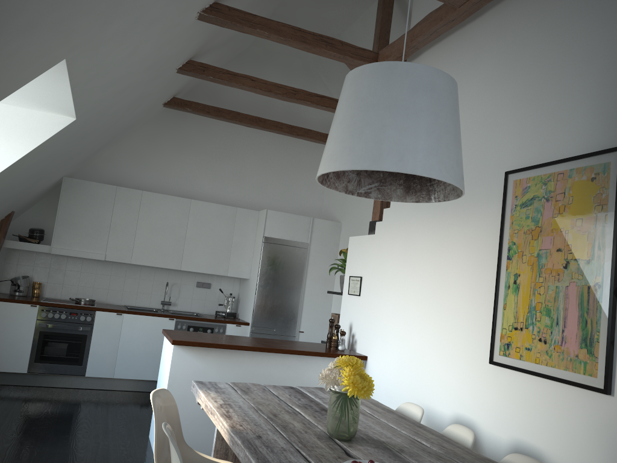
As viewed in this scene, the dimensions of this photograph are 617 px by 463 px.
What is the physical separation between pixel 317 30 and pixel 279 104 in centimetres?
124

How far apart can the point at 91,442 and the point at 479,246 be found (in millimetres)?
3366

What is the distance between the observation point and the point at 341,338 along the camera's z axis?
4.84 meters

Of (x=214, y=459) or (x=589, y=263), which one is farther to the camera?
(x=214, y=459)

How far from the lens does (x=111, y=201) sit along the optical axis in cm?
643

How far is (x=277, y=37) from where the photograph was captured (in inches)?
177

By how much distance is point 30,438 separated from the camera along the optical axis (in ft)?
13.7

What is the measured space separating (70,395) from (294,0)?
5082 mm

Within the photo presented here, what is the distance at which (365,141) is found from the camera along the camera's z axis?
88.9 inches

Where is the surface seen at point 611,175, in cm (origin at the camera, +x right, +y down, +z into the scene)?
(148, -27, 261)

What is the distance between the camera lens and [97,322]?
604 centimetres

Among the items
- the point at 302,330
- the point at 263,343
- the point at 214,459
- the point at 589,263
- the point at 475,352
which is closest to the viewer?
the point at 589,263

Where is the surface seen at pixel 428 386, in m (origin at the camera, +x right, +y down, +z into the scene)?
(0.85, 1.10, 3.78)

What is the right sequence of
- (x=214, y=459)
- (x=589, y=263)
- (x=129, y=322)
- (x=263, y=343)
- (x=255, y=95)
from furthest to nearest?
(x=255, y=95) > (x=129, y=322) > (x=263, y=343) > (x=214, y=459) > (x=589, y=263)

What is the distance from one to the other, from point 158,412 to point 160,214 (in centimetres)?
418

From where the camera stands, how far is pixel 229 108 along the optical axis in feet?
24.6

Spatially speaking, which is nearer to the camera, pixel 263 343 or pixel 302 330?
pixel 263 343

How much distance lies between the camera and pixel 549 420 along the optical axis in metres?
2.77

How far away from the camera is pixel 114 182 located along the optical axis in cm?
690

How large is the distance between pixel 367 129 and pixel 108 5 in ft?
5.55

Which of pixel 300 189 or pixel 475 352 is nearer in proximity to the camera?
pixel 475 352

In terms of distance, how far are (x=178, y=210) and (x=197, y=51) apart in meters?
2.05

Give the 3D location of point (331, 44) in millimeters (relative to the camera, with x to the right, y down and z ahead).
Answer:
(202, -1627, 4661)
